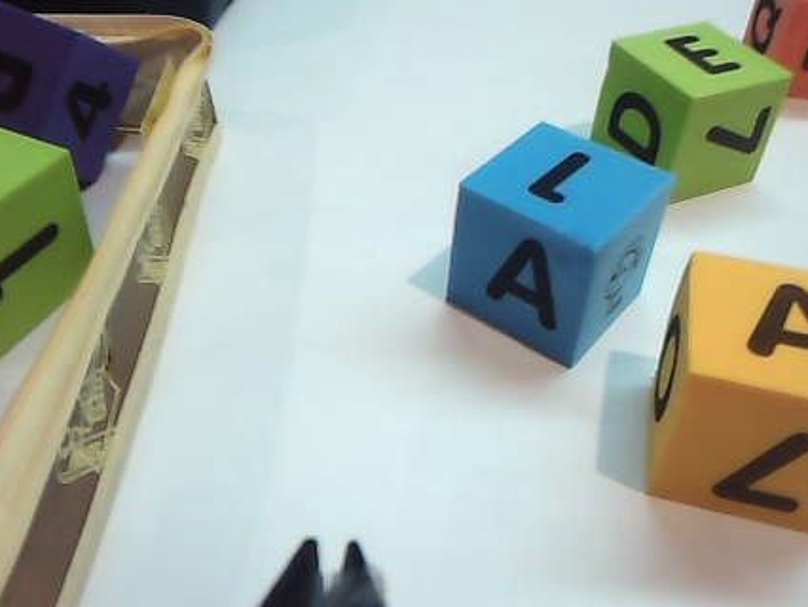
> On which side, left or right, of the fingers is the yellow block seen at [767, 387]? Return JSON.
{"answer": "right"}
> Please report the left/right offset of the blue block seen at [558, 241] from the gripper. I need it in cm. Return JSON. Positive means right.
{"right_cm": 5}
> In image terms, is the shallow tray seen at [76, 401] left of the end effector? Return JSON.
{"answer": true}
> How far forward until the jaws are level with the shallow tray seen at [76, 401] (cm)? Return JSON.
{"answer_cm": 9}
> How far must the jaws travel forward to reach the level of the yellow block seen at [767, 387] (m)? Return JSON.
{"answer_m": 0.10}
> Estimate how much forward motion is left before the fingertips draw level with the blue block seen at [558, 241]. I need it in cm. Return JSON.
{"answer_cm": 16}
